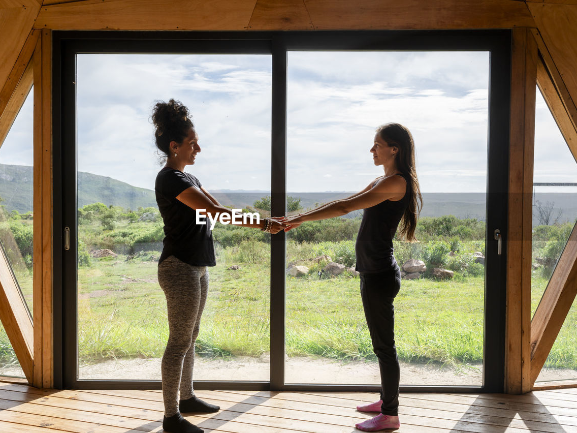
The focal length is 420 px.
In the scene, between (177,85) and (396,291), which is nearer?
(396,291)

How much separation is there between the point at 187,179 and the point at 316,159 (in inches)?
39.4

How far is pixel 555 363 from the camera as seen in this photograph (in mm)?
3024

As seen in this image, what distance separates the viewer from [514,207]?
2.84m

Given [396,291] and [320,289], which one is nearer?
[396,291]

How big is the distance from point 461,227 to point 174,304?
77.9 inches

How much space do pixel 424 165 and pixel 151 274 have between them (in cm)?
205

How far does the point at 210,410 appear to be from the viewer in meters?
2.55

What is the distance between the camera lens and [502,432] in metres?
2.36

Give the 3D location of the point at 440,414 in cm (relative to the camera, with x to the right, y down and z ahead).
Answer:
(92, 120, 258)

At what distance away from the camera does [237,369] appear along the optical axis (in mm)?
2922

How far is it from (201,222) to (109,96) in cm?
128

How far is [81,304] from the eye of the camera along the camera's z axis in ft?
9.60

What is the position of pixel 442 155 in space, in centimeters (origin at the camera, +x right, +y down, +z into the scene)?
(105, -42, 292)

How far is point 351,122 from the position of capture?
114 inches

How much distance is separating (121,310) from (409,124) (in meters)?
2.38

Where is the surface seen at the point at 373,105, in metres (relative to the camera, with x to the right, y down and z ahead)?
(0.58, -0.75, 2.90)

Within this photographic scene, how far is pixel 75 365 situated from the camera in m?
2.90

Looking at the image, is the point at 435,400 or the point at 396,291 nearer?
the point at 396,291

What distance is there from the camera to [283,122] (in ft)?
9.37

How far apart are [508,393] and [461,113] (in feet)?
6.31
